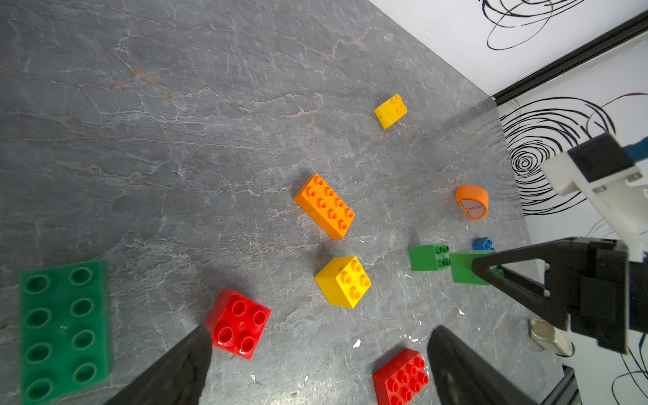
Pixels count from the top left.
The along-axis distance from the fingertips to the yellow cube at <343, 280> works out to 9 centimetres.
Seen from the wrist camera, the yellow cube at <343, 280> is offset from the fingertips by 2 centimetres to the right.
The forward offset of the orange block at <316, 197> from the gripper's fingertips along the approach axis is 15 centimetres.
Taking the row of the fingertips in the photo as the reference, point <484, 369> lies below it.
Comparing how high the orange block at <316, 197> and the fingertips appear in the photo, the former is higher.
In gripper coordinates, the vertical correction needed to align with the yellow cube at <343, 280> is 6 centimetres down.
